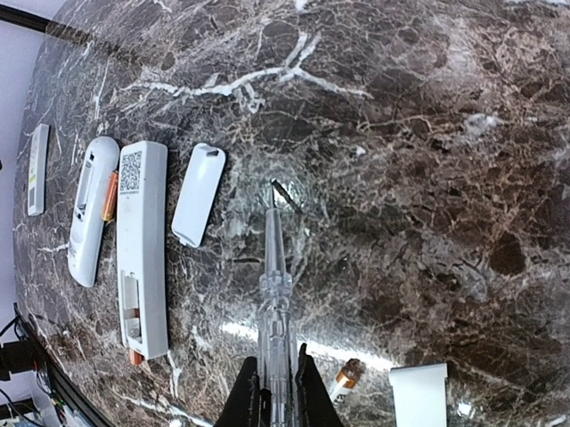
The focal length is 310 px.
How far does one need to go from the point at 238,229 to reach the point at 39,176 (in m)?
0.381

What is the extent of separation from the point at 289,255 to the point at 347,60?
10.1cm

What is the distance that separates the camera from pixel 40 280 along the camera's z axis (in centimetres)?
37.5

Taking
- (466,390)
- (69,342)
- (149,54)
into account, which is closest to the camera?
(466,390)

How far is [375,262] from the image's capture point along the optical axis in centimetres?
12.7

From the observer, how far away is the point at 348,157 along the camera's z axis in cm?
13.4

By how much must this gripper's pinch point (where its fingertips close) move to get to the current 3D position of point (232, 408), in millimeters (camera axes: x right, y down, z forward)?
(-11, -5, -31)

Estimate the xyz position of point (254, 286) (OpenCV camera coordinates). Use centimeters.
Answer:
(-1.2, 3.8, 15.9)

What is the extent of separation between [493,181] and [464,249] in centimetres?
3.1

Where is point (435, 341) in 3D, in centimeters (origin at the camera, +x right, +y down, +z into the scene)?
(6.8, 5.4, 11.1)

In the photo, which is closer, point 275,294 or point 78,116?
point 275,294

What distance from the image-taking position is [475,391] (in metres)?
0.099

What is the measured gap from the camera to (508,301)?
0.313 ft

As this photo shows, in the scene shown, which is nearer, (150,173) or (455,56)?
(455,56)

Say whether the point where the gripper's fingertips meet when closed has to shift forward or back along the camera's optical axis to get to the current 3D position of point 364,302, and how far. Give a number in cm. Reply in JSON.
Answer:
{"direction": "forward", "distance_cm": 3.5}

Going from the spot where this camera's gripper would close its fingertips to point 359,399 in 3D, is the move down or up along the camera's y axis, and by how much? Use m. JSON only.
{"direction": "down", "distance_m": 0.039}

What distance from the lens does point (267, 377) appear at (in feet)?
0.254

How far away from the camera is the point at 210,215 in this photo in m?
0.176

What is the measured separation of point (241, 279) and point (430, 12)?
170 millimetres

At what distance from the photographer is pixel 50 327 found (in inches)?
14.11

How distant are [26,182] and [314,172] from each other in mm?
575

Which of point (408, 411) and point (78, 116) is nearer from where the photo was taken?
point (408, 411)

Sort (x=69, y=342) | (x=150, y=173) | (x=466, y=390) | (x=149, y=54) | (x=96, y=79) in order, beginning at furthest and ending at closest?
1. (x=69, y=342)
2. (x=96, y=79)
3. (x=149, y=54)
4. (x=150, y=173)
5. (x=466, y=390)

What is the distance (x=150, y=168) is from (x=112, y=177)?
0.071 metres

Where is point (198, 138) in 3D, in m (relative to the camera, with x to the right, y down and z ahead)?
(-0.049, -0.048, 0.184)

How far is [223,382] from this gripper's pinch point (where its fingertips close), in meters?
0.100

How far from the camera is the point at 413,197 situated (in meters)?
0.119
